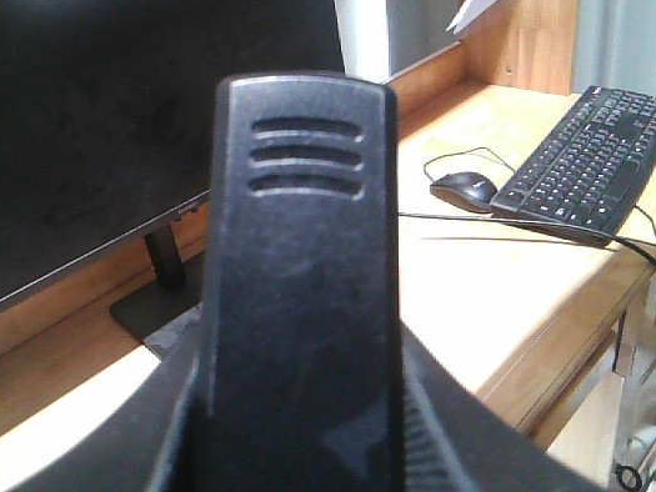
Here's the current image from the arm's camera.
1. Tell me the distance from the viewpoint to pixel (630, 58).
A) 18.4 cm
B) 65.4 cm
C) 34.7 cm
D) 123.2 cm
D)
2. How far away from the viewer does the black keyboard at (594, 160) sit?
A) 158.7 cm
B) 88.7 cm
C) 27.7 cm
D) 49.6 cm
B)
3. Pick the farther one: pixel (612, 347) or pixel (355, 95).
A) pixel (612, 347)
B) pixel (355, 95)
A)
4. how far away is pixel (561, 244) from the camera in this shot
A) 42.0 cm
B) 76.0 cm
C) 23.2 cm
B)
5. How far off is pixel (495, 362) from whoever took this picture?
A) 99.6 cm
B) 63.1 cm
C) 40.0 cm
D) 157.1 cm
B)
